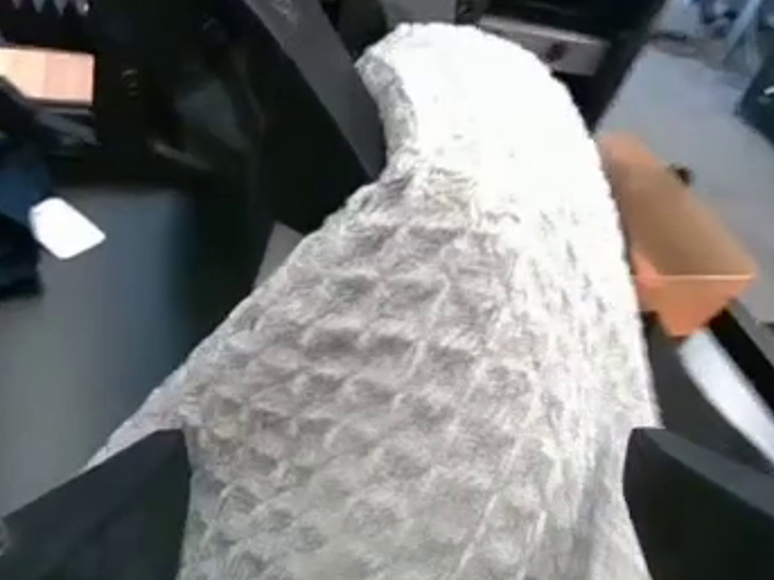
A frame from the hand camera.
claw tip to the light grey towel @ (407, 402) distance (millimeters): 20
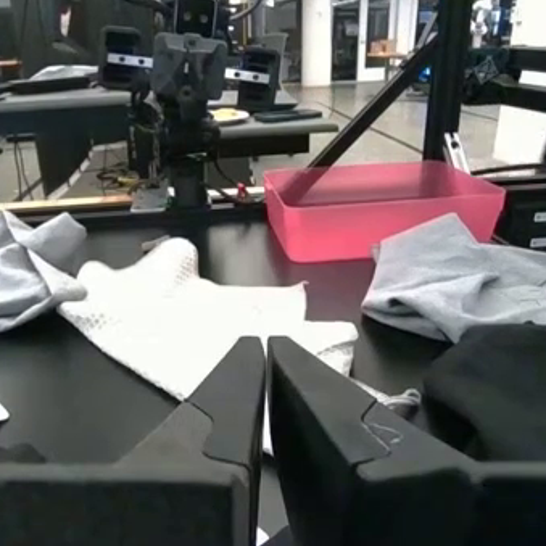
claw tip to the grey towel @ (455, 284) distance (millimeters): 410
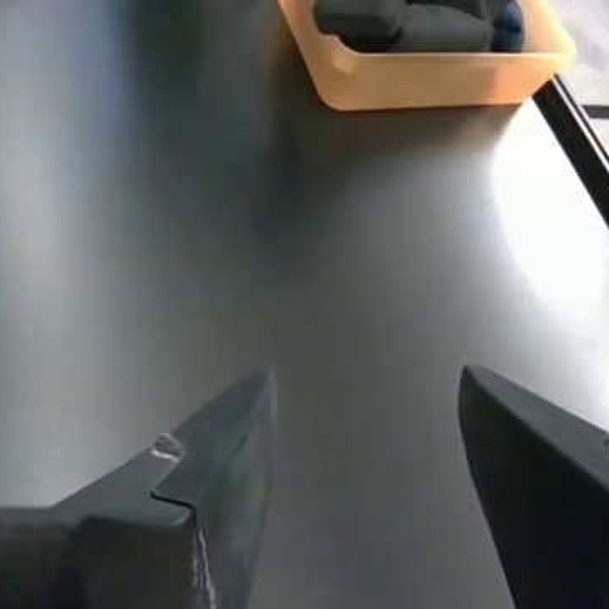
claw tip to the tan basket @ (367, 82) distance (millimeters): 401
